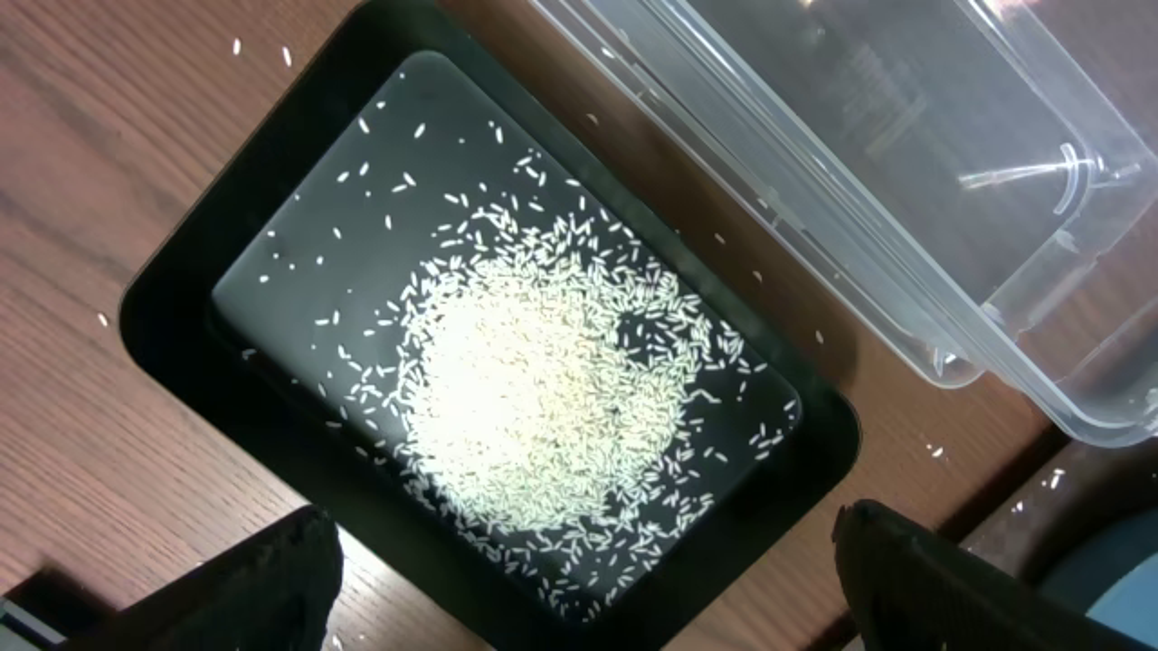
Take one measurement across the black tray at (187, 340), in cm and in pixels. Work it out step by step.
Real size ≈ 27.8 cm
Edge pixels: (243, 150), (745, 568)
Size in pixels = √((745 − 243)² + (568 − 150)²) = 653 px
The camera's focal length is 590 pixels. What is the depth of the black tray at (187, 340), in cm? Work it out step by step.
Depth = focal length × real size ÷ size in pixels = 590 × 27.8 ÷ 653 = 25.1 cm
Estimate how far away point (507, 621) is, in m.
0.287
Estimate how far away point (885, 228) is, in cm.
17.2
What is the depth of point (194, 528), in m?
0.295
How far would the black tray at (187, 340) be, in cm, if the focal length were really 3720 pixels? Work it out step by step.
Depth = focal length × real size ÷ size in pixels = 3720 × 27.8 ÷ 653 = 158.4 cm
